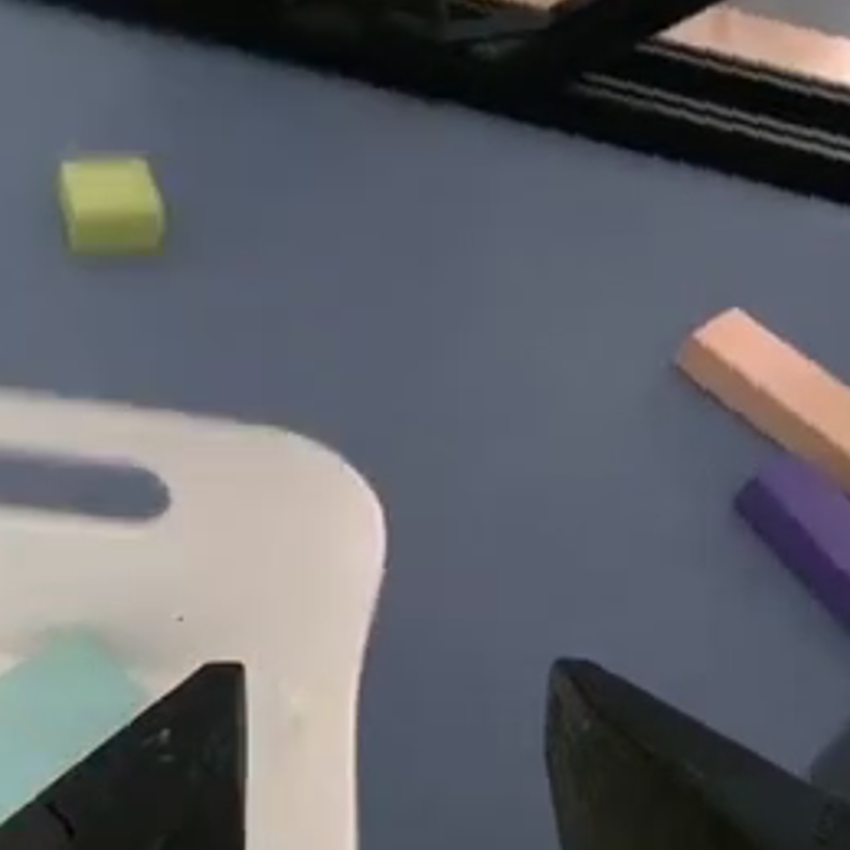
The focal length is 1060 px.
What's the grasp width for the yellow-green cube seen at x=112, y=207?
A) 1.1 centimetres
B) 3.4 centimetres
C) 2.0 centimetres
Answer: B) 3.4 centimetres
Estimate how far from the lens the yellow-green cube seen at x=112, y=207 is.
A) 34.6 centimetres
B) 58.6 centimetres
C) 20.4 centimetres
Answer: A) 34.6 centimetres
